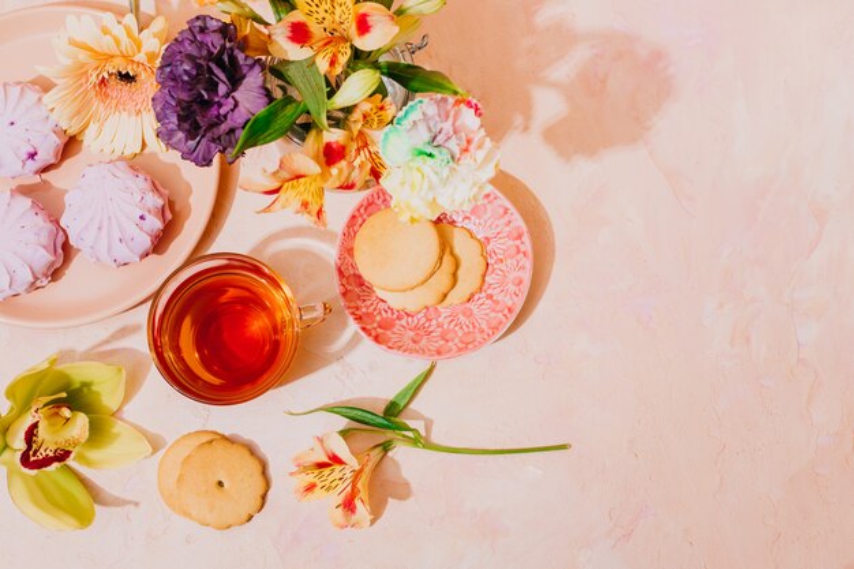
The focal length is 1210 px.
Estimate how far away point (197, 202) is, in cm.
76.7
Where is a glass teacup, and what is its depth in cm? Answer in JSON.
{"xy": [227, 328], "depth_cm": 77.9}
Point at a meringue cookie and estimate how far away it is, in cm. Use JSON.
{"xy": [115, 213], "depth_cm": 74.6}
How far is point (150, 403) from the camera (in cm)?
78.9
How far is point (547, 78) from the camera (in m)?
0.789
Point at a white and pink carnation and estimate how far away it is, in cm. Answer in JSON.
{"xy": [438, 157], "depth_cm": 62.1}
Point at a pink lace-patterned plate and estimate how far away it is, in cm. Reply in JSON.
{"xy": [453, 318], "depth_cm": 77.7}
